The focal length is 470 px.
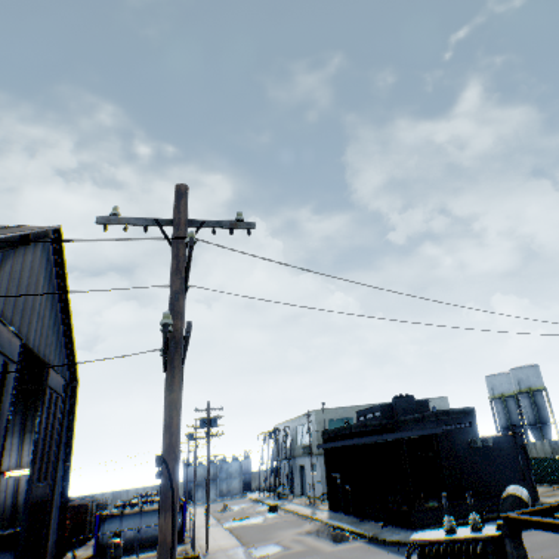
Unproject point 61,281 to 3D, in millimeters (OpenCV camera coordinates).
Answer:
(-11830, -157, 28786)

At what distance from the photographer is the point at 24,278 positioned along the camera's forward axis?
21992 millimetres

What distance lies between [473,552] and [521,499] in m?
1.85

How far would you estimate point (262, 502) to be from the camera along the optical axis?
71385 mm

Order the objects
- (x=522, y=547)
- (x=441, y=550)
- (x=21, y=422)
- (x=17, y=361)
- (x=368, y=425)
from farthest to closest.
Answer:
(x=368, y=425) → (x=21, y=422) → (x=17, y=361) → (x=441, y=550) → (x=522, y=547)

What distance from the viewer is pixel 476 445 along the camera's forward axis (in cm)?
3665

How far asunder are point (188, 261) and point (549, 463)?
48.8 metres

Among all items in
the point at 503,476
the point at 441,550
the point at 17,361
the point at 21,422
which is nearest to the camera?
the point at 441,550

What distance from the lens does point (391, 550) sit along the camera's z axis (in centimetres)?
2910

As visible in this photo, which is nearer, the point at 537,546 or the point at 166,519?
the point at 166,519

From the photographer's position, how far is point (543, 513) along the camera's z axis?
457 inches

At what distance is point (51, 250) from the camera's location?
2618 centimetres

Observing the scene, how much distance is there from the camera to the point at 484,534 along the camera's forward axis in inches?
521

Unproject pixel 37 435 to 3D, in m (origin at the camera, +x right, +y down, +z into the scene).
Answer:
(-11.25, 7.19, 26.03)

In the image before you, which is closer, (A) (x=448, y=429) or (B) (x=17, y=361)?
(B) (x=17, y=361)

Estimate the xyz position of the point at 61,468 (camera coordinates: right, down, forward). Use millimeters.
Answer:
(-12898, 11169, 33286)

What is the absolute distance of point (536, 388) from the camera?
6287 cm

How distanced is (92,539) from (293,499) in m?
23.9

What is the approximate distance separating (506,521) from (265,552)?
2711 centimetres

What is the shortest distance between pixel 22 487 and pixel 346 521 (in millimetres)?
23538

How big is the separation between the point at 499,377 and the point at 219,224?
7229 centimetres

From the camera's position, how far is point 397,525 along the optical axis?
35.5m

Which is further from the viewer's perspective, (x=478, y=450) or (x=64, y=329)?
(x=478, y=450)
